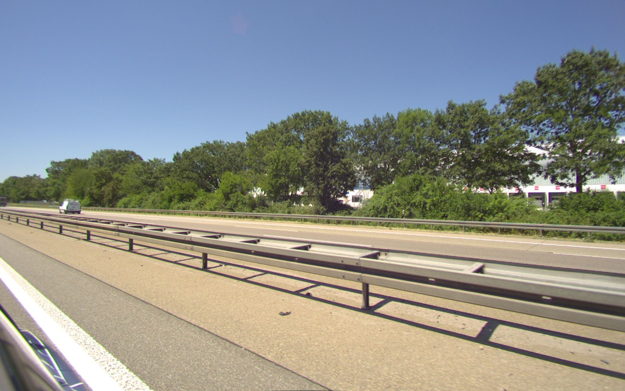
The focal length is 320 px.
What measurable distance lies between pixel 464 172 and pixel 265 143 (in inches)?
1308

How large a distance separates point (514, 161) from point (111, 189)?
238ft

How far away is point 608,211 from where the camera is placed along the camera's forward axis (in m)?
18.3

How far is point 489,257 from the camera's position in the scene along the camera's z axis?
9.45 metres

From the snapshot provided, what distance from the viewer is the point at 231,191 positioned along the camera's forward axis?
4204cm

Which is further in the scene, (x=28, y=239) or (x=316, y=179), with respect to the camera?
(x=316, y=179)

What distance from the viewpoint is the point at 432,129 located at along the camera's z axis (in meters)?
35.2

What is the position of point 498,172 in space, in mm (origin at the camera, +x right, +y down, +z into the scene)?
(21720, -2395, 36873)

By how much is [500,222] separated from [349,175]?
14.3 m

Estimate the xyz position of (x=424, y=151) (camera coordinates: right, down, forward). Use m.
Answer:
(12.96, -4.63, 36.07)

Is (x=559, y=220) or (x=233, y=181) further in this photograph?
(x=233, y=181)

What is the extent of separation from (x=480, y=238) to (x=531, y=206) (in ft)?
28.9

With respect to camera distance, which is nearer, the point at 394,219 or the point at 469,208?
the point at 469,208

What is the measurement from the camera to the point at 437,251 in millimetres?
10595

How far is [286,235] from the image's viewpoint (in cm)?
1623

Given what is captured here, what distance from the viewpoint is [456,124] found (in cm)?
3489

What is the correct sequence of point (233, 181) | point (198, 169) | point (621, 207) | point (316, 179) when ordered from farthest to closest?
point (198, 169)
point (233, 181)
point (316, 179)
point (621, 207)

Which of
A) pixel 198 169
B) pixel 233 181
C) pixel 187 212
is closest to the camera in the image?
pixel 233 181

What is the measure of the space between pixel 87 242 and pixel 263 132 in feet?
149

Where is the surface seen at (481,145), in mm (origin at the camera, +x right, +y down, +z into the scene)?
(17753, -4846, 33176)

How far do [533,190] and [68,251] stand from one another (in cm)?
9258

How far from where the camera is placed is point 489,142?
36661mm

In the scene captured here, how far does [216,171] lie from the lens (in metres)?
73.3
